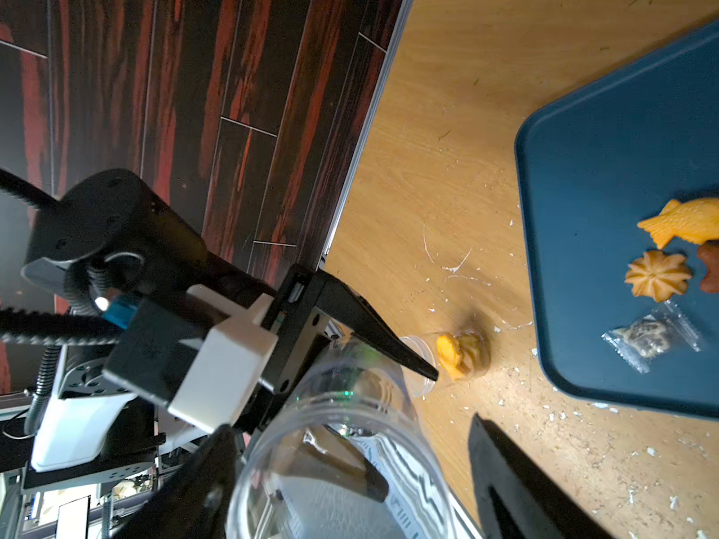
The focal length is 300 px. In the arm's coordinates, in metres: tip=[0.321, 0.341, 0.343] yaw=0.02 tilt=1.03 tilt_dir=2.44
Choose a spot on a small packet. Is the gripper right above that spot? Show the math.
Small packet: at (662, 330)
Going straight down, the gripper lands at: (614, 353)
Error right in the image ≈ 0.037 m
Error up in the image ≈ 0.023 m
Image right, in the arm's axes = (cos(yaw), sin(yaw)) = (cos(0.02), sin(0.02)) = (1.000, 0.020)
Image up, in the arm's axes = (-sin(yaw), cos(yaw)) = (-0.020, 1.000)
Move = error right × image right + error up × image up = 0.037 × (1.000, 0.020) + 0.023 × (-0.020, 1.000) = (0.037, 0.024) m
New position = tip + move = (0.321, 0.341) + (0.037, 0.024) = (0.358, 0.365) m
Distance to move = √(0.037² + 0.024²) = 0.044 m
Lined up (within 0.02 m)? 0.044 ≥ 0.02, so no
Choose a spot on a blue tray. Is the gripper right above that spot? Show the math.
Blue tray: at (665, 131)
Going straight down, the gripper lands at: (614, 353)
Error right in the image ≈ 0.056 m
Error up in the image ≈ 0.192 m
Image right, in the arm's axes = (cos(yaw), sin(yaw)) = (cos(0.02), sin(0.02)) = (1.000, 0.020)
Image up, in the arm's axes = (-sin(yaw), cos(yaw)) = (-0.020, 1.000)
Move = error right × image right + error up × image up = 0.056 × (1.000, 0.020) + 0.192 × (-0.020, 1.000) = (0.052, 0.193) m
New position = tip + move = (0.321, 0.341) + (0.052, 0.193) = (0.373, 0.534) m
Distance to move = √(0.052² + 0.193²) = 0.200 m
Lined up (within 0.02 m)? 0.200 ≥ 0.02, so no
